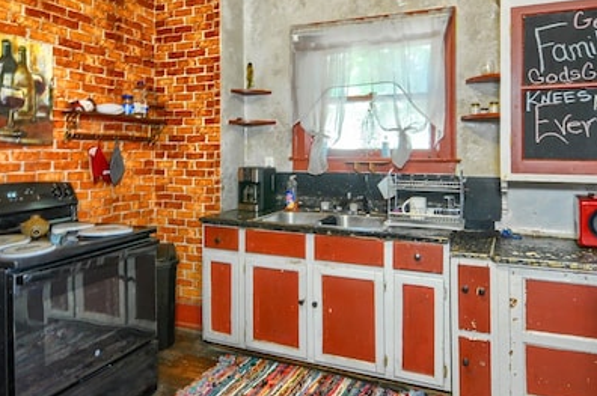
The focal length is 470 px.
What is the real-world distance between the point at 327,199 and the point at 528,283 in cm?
157

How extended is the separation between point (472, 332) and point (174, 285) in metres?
2.05

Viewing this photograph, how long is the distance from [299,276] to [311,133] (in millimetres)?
1126

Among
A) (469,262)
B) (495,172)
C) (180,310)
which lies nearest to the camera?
(469,262)

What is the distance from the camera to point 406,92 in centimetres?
325

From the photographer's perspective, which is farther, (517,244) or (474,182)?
(474,182)

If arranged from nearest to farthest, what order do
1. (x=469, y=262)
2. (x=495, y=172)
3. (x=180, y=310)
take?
1. (x=469, y=262)
2. (x=495, y=172)
3. (x=180, y=310)

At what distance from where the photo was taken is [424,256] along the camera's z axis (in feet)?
8.64

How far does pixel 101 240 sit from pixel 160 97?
177cm

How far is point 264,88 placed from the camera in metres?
3.77

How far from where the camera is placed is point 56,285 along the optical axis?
6.67ft

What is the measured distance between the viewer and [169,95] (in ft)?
12.1

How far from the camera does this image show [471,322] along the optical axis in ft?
8.13

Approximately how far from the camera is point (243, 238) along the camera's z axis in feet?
10.3

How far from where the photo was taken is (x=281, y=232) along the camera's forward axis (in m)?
3.01

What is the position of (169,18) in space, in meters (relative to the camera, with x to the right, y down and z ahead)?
(-1.01, -1.41, 3.66)

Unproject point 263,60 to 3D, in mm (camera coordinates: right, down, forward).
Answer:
(-284, -1108, 3755)

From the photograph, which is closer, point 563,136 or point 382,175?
point 563,136

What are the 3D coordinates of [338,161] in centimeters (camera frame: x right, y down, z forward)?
(30, -27, 352)

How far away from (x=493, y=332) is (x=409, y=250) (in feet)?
1.95

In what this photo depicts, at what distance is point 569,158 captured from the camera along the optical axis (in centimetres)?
250

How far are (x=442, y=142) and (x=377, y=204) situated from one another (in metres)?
0.62
